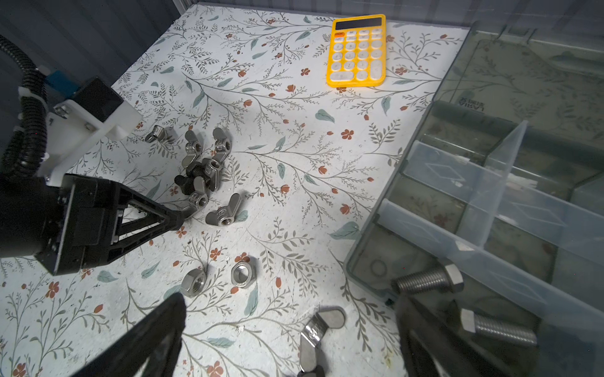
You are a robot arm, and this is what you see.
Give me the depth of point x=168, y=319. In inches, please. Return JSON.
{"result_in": 3.0}
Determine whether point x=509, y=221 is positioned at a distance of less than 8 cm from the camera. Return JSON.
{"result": false}
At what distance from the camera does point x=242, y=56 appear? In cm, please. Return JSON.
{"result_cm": 40.8}
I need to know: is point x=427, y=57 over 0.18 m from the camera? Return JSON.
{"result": true}
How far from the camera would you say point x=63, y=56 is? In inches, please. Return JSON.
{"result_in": 17.0}
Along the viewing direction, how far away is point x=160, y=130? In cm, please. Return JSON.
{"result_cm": 33.9}
